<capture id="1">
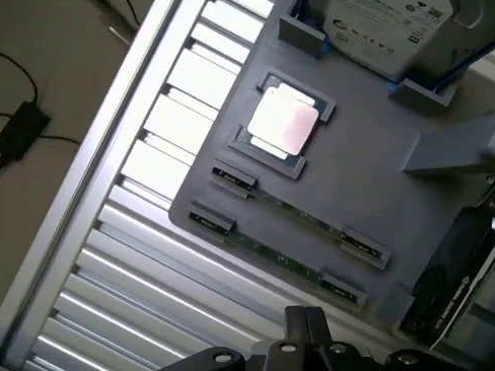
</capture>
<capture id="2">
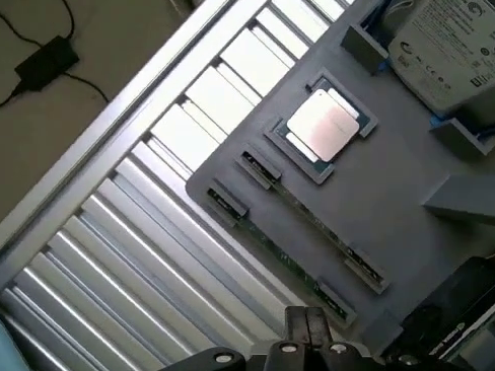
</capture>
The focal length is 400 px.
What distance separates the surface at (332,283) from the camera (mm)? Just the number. 300
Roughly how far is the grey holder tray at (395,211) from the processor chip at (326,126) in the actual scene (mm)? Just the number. 84
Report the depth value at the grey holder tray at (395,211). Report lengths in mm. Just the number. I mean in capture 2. 297
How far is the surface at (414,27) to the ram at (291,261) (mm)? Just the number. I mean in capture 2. 175
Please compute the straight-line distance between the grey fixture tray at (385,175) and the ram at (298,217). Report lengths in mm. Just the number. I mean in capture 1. 73
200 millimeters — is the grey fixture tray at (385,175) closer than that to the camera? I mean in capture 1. no
